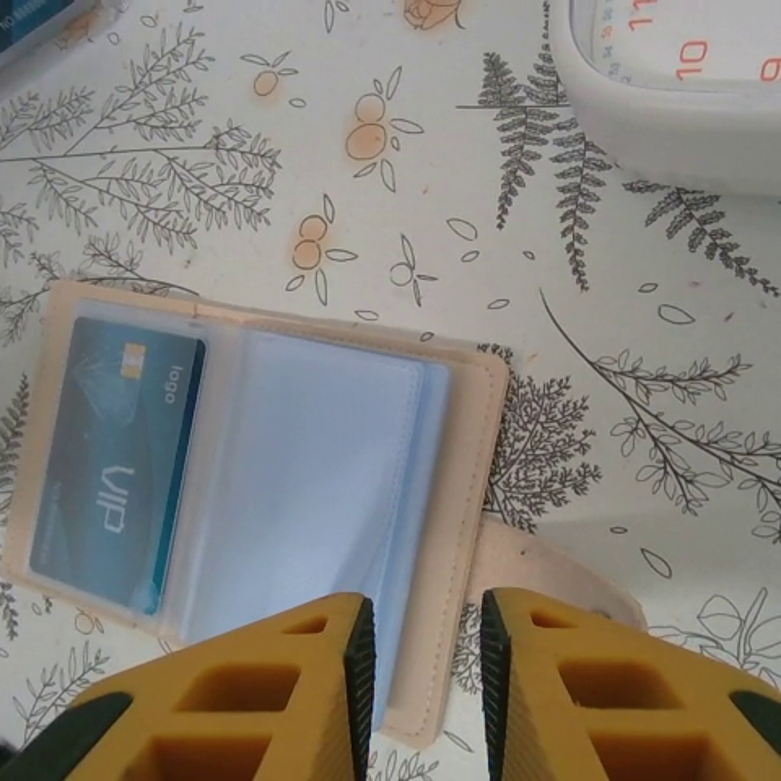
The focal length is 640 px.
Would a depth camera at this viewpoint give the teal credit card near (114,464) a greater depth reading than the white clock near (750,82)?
yes
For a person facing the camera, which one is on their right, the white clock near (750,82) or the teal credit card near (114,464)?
the teal credit card
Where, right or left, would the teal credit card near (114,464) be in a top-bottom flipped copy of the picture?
left
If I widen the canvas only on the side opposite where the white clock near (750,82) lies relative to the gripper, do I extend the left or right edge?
left
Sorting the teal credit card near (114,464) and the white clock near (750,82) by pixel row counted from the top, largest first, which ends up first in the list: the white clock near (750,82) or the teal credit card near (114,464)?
the teal credit card
